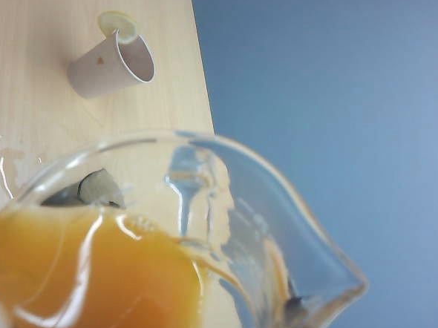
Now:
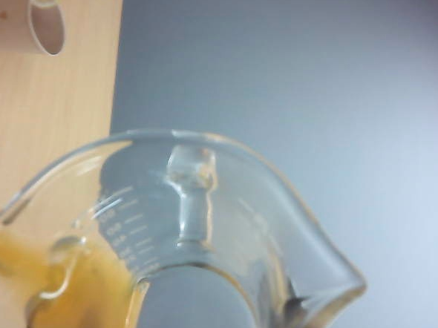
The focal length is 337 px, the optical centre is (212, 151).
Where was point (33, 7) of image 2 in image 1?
[120, 45]
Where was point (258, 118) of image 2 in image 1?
[364, 81]
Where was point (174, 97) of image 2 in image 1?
[267, 89]
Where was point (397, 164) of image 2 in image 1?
out of view
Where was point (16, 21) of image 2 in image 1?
[111, 61]
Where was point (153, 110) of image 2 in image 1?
[250, 109]
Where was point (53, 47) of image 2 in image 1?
[146, 75]
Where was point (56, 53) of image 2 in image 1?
[150, 79]
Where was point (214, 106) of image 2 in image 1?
[311, 84]
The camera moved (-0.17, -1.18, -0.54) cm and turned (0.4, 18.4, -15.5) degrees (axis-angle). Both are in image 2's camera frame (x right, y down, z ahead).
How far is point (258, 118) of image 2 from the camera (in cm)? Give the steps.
Same point in image 1: (364, 81)
Lens distortion: small
Without the rotation = (364, 81) rotated by (-0.4, -18.4, 15.5) degrees = (259, 115)
Parallax in y = 115 - 118 = -3 px, too small to triangulate
Estimated depth ≈ 161.6 cm
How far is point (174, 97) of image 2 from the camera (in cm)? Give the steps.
Same point in image 1: (267, 89)
Lens distortion: small
Without the rotation = (267, 89) rotated by (-0.4, -18.4, 15.5) degrees = (173, 94)
Parallax in y = 94 - 97 = -3 px, too small to triangulate
Estimated depth ≈ 177.4 cm
